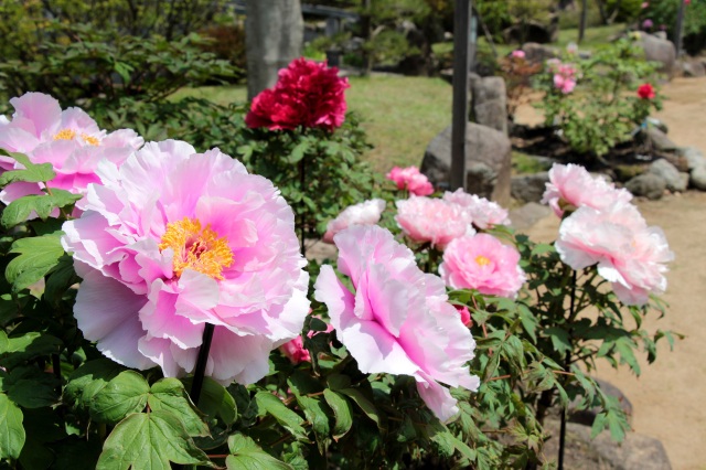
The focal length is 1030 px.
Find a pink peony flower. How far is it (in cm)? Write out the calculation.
Location: (188, 264)
Edges: (88, 187), (289, 339)
Size in pixels = sqrt((289 - 88)**2 + (339 - 187)**2) = 252 px
Actual size ~ 21.0 cm
Distance from the camera = focal length * actual size / size in pixels = 1030 * 21.0 / 252 = 85.8 cm
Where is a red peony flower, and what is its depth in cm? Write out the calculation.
Location: (301, 98)
Edges: (245, 117), (348, 84)
Size in pixels = sqrt((348 - 245)**2 + (117 - 84)**2) = 108 px
Actual size ~ 15.8 cm
Distance from the camera = focal length * actual size / size in pixels = 1030 * 15.8 / 108 = 150.7 cm
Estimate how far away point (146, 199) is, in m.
0.86
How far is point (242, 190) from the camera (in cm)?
87.6
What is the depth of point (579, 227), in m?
1.22
